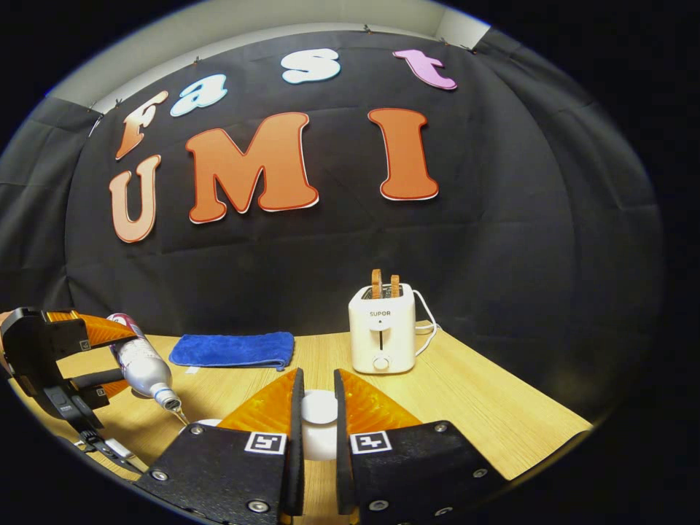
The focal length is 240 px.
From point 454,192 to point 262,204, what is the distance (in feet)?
1.67

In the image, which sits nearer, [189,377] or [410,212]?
[189,377]

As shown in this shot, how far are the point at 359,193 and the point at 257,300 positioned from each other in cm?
41.8

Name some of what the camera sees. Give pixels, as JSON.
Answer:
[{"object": "lid", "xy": [319, 408]}]

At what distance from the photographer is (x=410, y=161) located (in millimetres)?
537

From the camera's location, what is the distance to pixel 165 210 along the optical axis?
20.23 inches

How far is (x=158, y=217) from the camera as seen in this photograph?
1.686ft

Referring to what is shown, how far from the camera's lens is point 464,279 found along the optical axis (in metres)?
0.61

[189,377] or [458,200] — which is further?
[458,200]

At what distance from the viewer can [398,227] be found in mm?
582

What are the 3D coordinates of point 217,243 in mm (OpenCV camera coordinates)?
(-354, -62, 550)

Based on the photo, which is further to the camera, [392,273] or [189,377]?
[392,273]

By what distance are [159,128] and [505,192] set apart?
1134 millimetres

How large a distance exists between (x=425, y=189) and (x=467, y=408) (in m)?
0.55

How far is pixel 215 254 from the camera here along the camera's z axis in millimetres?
555

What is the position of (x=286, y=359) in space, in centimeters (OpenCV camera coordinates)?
(-13.6, 24.9, 46.5)

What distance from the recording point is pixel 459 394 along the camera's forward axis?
0.944ft

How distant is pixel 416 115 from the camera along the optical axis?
0.51 meters
